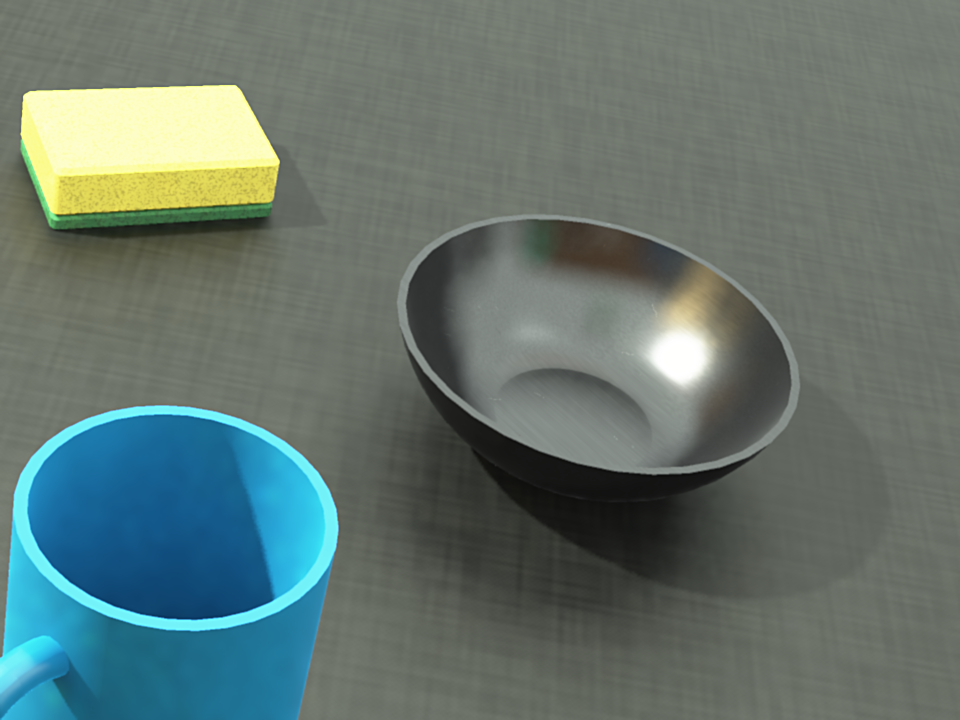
Prompt: From this vantage point, how far off is the bowl at <594, 356> in cm? A rough figure will do.
Response: 70

Prompt: between the sponge at <146, 156> and the spot at pixel <446, 558> which is further from camera
Response: sponge at <146, 156>

Prompt: Need depth of the spot at pixel <350, 635> from the camera. I need it in cm. A rough figure will do.
Response: 57

